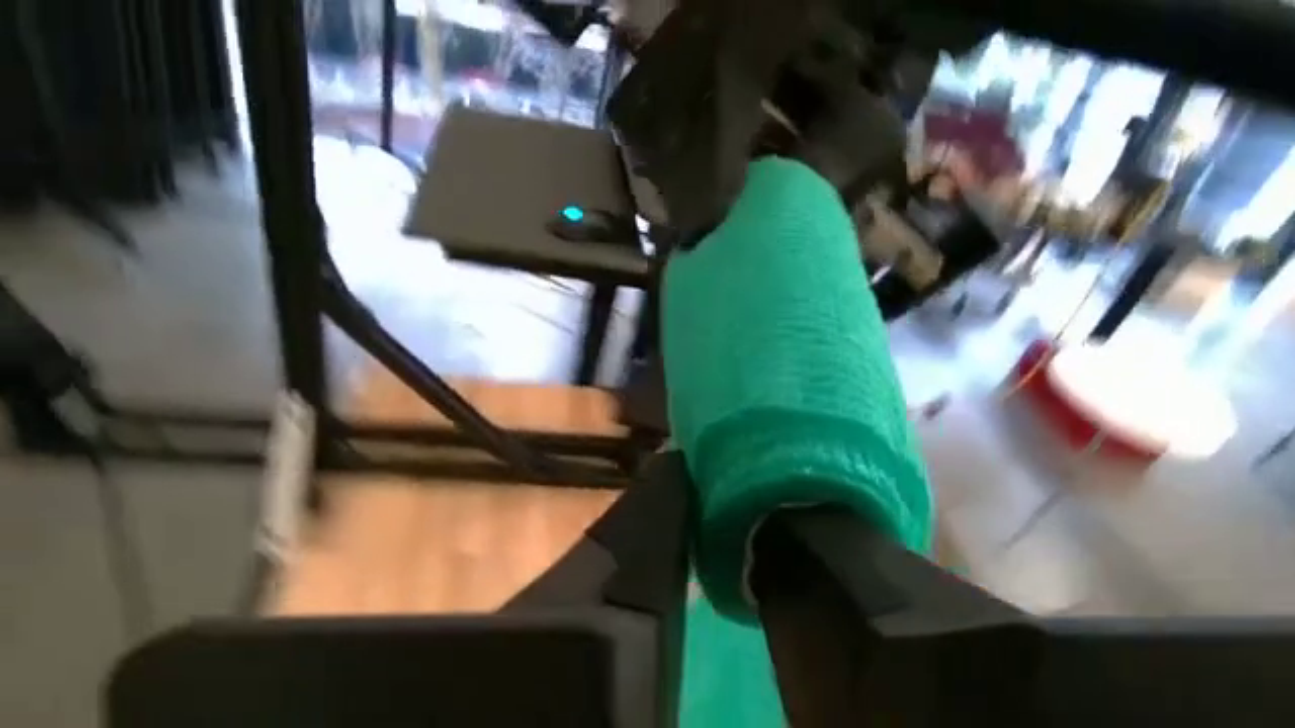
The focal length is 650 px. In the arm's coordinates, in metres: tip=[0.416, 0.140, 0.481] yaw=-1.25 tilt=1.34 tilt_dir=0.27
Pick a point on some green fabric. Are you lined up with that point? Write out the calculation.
Green fabric: at (790, 417)
Where the gripper would land if lowered vertically: (722, 475)
Gap right in the picture ≈ 0.003 m
Gap up in the picture ≈ -0.010 m (measured parallel to the ground, though from here the point appears above the landing spot)
Picture right, in the arm's axes = (cos(yaw), sin(yaw)) = (cos(-1.25), sin(-1.25)) = (0.315, -0.949)
Picture up, in the arm's axes = (-sin(yaw), cos(yaw)) = (0.949, 0.315)
Move = gap right · picture right + gap up · picture up = 0.003 · (0.315, -0.949) + (-0.010) · (0.949, 0.315) = (-0.009, -0.006) m
Goal = tip + move = (0.416, 0.140) + (-0.009, -0.006) = (0.407, 0.134) m
Length of the move = √((-0.009)² + (-0.006)²) = 0.011 m
Lined up (within 0.02 m)? 0.011 < 0.02, so yes
